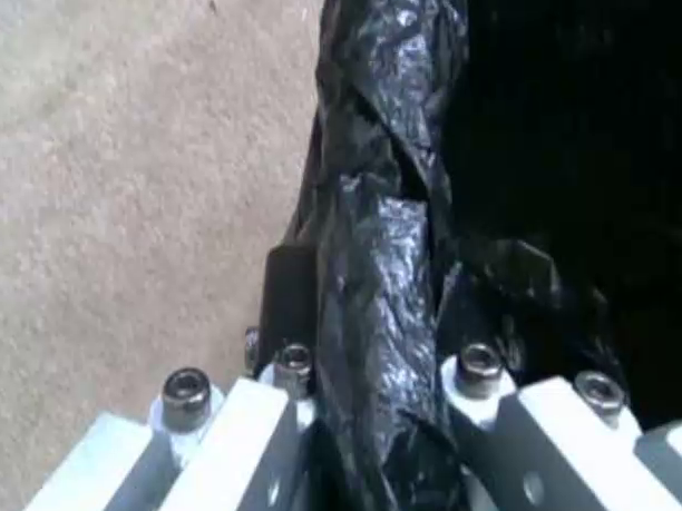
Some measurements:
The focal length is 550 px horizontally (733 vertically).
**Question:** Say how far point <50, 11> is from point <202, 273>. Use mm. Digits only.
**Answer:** 163

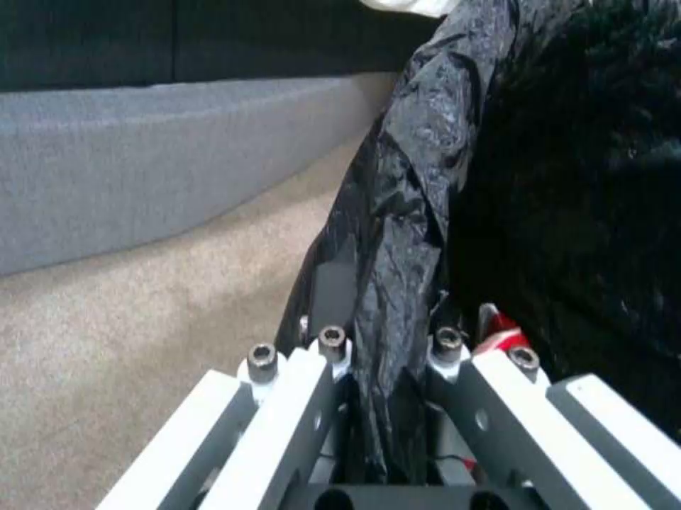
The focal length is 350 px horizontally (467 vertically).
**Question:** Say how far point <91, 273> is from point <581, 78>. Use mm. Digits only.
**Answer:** 540

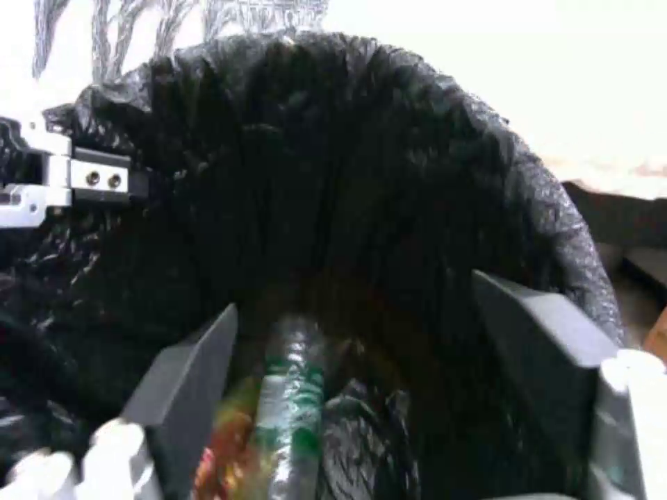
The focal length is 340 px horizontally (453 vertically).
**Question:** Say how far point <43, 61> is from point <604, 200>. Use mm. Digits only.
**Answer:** 1003

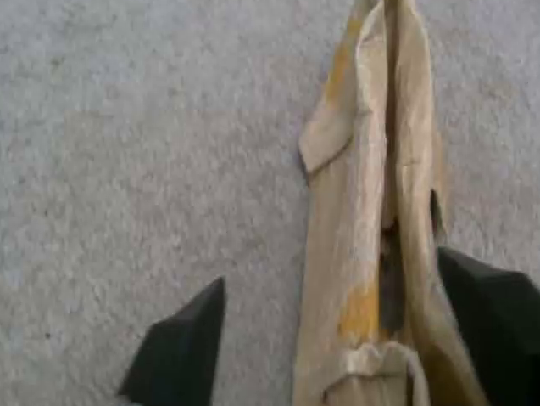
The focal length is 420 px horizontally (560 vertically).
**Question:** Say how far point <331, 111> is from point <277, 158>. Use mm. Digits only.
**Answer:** 32

